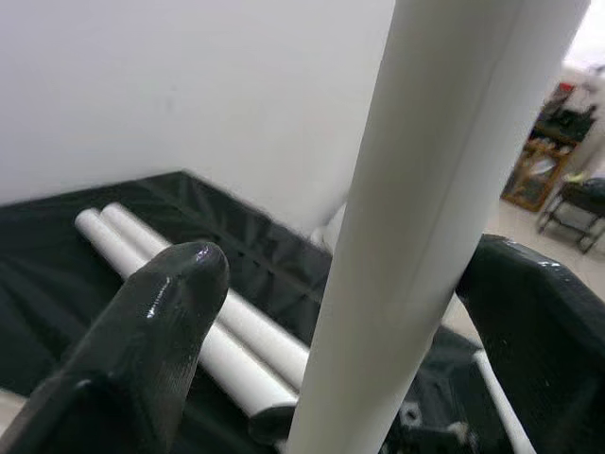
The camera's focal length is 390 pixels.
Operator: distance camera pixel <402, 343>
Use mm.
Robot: 86 millimetres
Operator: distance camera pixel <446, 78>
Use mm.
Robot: 62 millimetres
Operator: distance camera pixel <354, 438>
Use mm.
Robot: 101 millimetres
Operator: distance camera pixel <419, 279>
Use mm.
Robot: 79 millimetres
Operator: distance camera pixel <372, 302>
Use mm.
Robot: 81 millimetres
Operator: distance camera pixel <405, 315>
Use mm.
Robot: 82 millimetres
